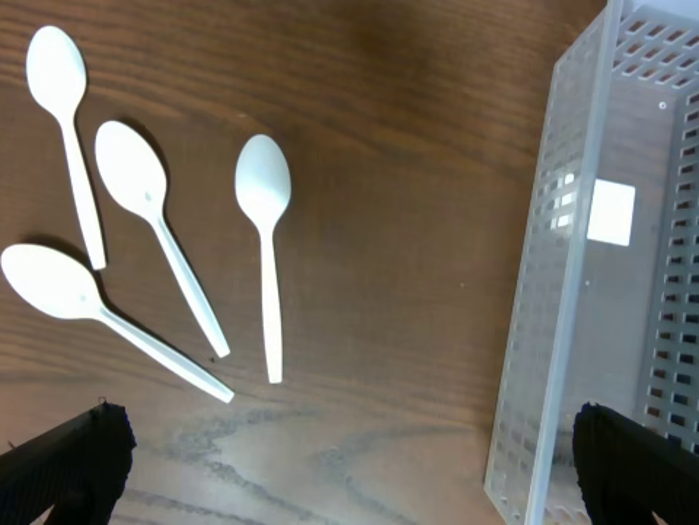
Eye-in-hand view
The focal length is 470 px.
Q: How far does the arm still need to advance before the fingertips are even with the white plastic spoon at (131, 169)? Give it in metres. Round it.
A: approx. 0.24 m
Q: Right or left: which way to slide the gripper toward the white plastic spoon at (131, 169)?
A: left
